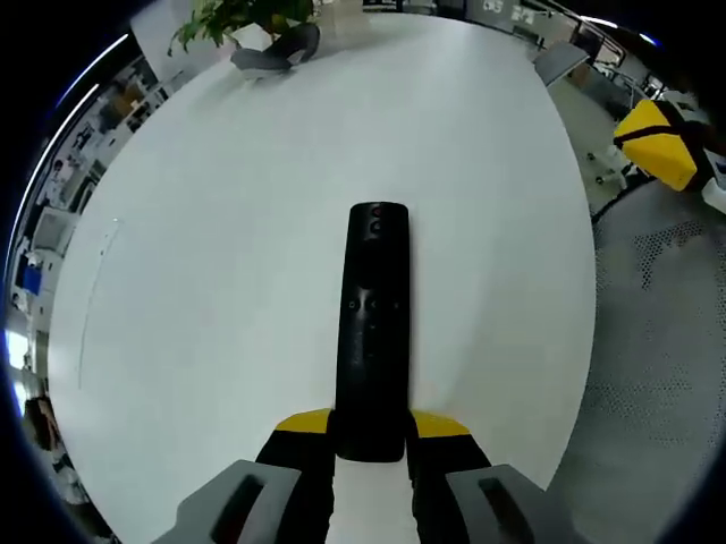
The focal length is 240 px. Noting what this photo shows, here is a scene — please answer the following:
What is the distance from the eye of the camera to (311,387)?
0.132 meters

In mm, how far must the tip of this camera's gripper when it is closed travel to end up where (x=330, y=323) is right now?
43

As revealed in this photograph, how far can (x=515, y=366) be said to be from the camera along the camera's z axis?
129 millimetres

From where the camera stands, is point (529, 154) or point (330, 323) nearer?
point (330, 323)

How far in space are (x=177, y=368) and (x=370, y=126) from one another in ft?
0.903

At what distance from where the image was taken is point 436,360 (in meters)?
0.133

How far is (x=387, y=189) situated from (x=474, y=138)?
11.5 cm

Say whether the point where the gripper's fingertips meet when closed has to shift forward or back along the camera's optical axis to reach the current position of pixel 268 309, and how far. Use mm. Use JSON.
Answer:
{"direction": "forward", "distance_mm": 21}

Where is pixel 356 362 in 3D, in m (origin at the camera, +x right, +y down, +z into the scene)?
(-0.009, 0.033, 0.110)

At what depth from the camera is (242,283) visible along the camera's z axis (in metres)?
0.152

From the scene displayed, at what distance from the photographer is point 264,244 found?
15.9cm

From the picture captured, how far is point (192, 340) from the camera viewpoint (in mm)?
141

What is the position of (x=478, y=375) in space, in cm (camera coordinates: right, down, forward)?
(6.2, 5.1, 12.9)

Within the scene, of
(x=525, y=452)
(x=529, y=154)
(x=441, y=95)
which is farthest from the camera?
(x=441, y=95)

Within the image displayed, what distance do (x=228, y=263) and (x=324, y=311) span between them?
8.8 cm

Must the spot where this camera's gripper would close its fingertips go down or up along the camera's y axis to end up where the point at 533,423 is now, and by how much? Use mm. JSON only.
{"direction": "down", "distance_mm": 37}

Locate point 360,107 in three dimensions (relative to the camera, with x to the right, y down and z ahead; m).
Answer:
(-0.017, -0.201, 0.204)

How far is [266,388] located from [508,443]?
6.31 inches

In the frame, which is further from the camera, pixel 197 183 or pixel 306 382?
pixel 197 183

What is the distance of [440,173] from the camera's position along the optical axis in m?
0.171

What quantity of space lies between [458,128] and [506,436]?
266mm

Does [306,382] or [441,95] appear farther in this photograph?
[441,95]

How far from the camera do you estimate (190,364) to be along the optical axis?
13.6 cm

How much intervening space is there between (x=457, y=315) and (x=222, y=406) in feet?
0.556

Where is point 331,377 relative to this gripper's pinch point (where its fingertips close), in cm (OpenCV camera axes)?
(-2.3, 0.0, 0.9)

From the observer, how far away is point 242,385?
132 millimetres

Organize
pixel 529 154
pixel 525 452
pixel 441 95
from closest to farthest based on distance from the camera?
pixel 525 452 < pixel 529 154 < pixel 441 95
